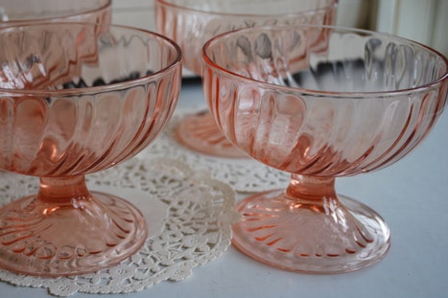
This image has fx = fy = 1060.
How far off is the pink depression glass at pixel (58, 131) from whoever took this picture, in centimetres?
39.6
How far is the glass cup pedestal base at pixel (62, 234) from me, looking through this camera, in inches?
17.0
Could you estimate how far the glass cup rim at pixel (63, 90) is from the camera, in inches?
15.1
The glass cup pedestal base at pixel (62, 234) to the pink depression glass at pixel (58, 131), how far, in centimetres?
5.5
